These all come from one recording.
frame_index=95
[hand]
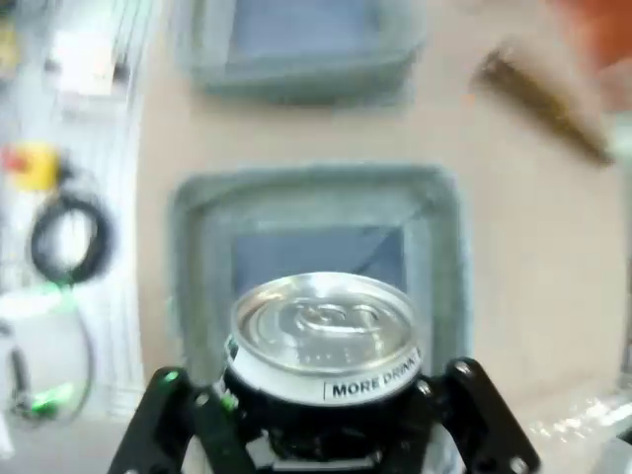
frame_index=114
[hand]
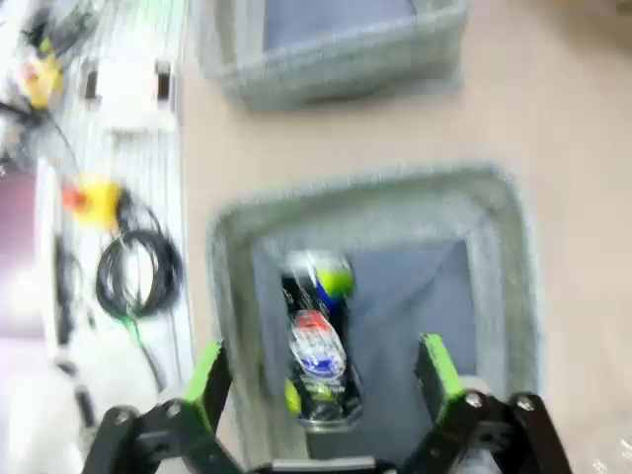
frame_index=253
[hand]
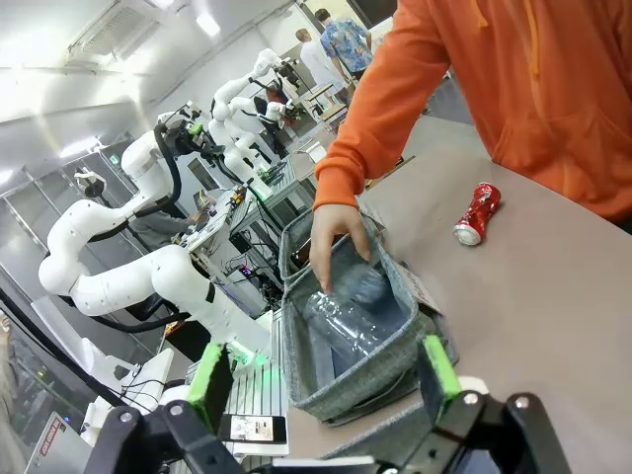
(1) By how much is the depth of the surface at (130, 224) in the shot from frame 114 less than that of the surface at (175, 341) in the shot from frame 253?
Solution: 1976 mm
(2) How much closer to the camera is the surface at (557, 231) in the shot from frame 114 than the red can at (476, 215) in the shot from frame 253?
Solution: 307 mm
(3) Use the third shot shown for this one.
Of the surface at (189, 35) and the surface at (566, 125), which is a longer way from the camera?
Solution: The surface at (189, 35)
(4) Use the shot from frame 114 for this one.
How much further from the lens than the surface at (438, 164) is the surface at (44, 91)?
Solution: 325 mm
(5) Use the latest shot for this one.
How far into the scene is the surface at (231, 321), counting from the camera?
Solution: 965 mm
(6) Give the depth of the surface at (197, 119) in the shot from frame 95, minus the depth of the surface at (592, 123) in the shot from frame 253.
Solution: -118 mm
